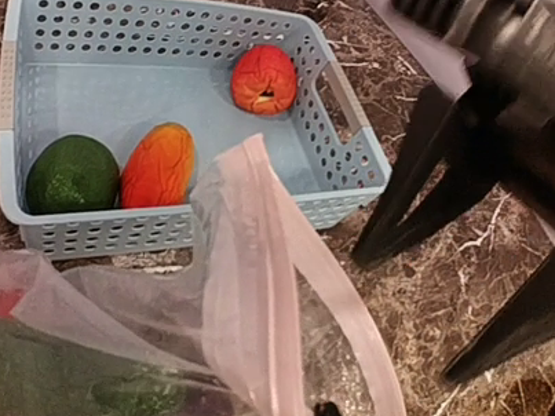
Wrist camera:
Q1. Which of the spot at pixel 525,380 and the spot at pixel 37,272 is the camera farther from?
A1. The spot at pixel 525,380.

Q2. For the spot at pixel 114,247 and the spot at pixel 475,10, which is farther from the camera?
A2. The spot at pixel 114,247.

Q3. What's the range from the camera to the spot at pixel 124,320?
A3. 29.6 centimetres.

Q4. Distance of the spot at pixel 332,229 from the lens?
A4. 43.9 centimetres.

